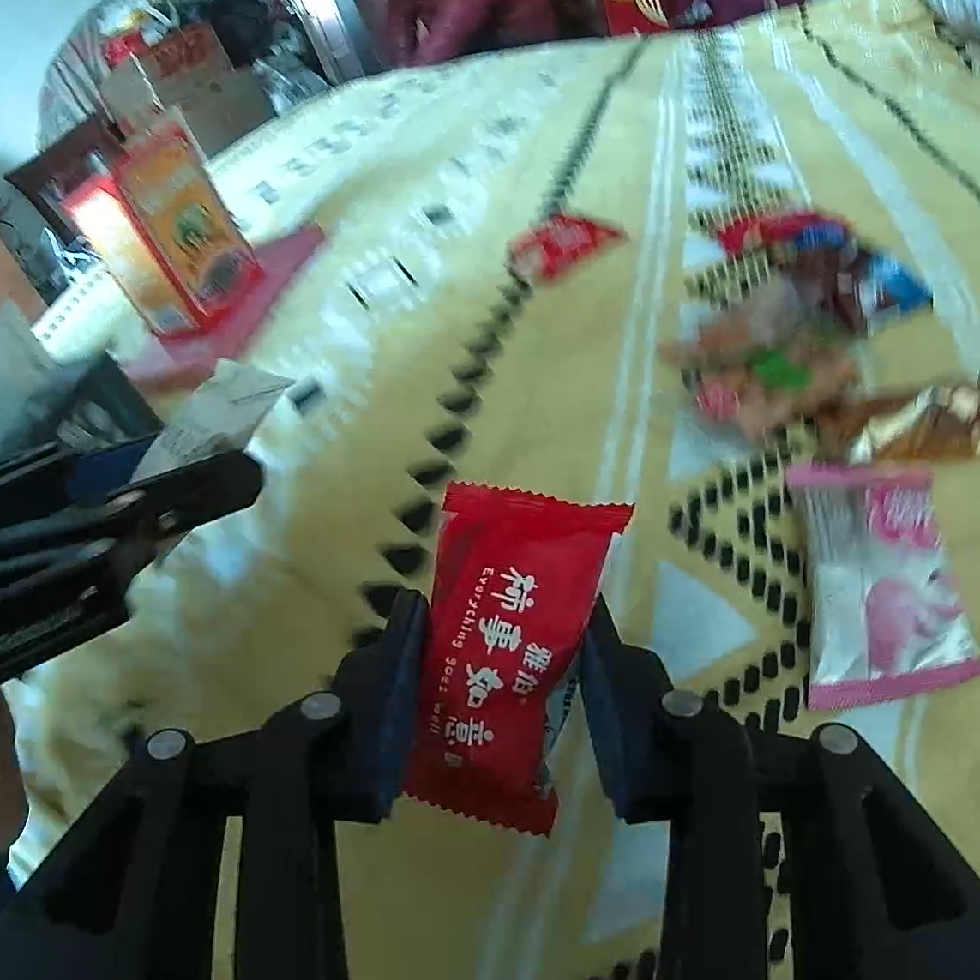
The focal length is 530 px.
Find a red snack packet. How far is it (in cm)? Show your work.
Location: (502, 648)
Edges: (428, 632), (572, 668)
Span in the image = sqrt((572 - 428)**2 + (668 - 632)**2) = 148 px
Physical span ~ 2.9 cm
Distance = focal length * physical span / span in the image = 530 * 2.9 / 148 = 10.4 cm
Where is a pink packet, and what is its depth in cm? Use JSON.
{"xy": [880, 588], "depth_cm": 12.6}
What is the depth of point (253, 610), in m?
0.19
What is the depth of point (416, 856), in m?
0.12
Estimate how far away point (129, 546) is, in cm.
10.3
